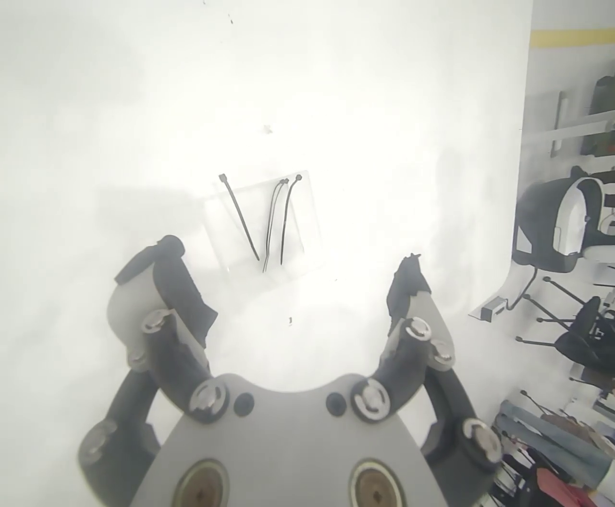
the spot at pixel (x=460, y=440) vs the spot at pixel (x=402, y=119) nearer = The spot at pixel (x=460, y=440).
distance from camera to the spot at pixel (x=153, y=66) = 0.161 meters.
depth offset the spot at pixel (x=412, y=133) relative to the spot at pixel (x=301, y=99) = 0.070 meters.
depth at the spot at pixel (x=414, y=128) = 0.281 meters.
